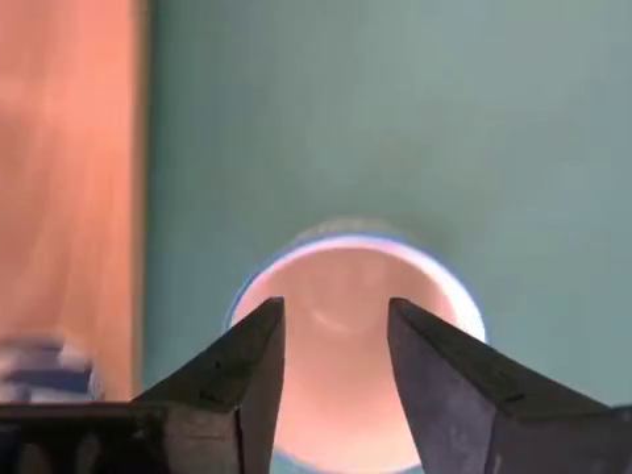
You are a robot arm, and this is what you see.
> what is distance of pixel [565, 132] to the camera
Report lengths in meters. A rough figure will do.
0.21
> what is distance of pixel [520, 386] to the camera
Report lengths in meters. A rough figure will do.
0.06
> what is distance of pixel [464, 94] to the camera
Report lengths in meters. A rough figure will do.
0.21
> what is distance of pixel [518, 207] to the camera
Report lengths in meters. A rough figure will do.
0.21
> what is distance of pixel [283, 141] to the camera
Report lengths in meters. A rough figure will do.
0.22
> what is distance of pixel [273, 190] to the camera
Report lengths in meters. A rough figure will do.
0.22
